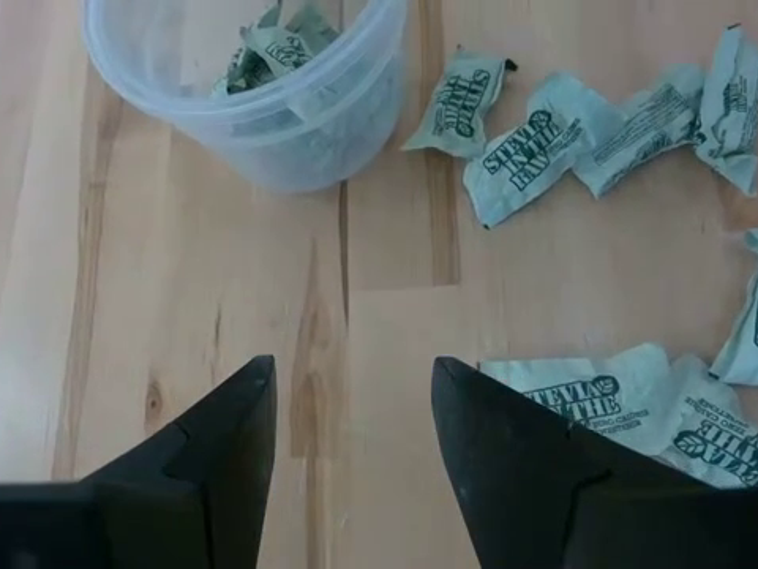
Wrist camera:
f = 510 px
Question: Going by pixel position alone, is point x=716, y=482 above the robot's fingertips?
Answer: No.

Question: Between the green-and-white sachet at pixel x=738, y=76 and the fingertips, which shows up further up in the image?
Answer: The green-and-white sachet at pixel x=738, y=76.

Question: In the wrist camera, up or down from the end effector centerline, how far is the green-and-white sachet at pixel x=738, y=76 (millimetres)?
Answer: Up 65 mm.

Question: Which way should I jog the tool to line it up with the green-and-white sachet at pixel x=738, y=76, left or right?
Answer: Right.

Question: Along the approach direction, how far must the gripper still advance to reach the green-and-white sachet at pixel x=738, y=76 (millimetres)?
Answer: Roughly 89 mm.

